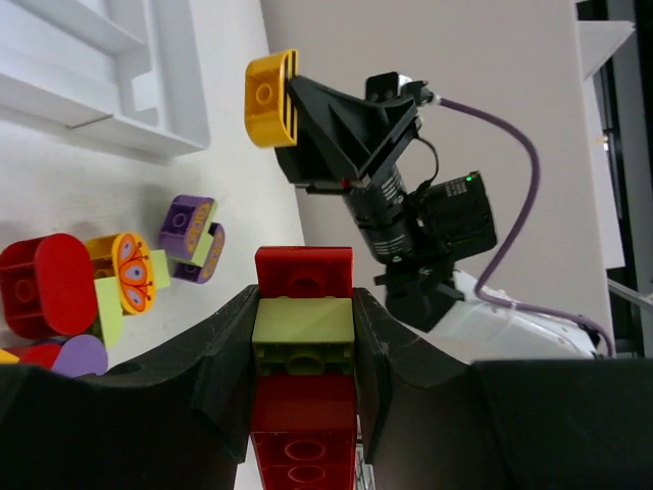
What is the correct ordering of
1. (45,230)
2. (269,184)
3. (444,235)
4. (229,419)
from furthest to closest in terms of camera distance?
1. (269,184)
2. (444,235)
3. (45,230)
4. (229,419)

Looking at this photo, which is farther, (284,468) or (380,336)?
(284,468)

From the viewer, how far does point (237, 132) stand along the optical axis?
572 millimetres

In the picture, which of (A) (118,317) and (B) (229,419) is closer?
(B) (229,419)

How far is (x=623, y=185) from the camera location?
3419 mm

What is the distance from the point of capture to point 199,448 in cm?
7.0

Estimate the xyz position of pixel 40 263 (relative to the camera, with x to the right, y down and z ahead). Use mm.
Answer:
(-166, 8, 228)

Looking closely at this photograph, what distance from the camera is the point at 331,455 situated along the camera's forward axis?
0.417ft

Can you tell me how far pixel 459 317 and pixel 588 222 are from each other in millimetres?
471

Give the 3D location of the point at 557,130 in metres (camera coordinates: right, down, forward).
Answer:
(0.410, -0.216, 0.708)

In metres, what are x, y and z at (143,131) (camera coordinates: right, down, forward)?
(-0.149, -0.096, 0.318)

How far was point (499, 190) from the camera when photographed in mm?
748

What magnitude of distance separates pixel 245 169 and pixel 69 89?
11.53 inches

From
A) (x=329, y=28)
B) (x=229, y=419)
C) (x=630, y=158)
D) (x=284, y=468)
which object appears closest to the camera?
(x=229, y=419)

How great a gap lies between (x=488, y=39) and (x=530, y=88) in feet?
0.379

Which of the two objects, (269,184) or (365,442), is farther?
(269,184)

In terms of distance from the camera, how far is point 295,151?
0.309 m

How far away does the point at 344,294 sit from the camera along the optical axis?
0.456 ft

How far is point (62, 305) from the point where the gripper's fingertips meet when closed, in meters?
0.178

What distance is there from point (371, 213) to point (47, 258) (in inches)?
9.37

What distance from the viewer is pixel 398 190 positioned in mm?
351

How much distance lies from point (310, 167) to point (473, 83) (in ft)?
1.797

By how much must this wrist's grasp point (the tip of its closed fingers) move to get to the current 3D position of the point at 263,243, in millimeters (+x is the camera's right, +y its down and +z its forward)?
(-93, -27, 461)

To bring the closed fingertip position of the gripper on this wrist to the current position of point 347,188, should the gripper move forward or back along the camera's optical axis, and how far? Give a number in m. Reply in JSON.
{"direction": "forward", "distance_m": 0.163}

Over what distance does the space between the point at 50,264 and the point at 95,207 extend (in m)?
0.088

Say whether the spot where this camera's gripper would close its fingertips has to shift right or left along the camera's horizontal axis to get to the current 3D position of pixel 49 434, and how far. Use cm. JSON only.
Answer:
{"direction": "left", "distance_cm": 2.1}

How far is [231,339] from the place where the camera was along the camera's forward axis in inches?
3.71
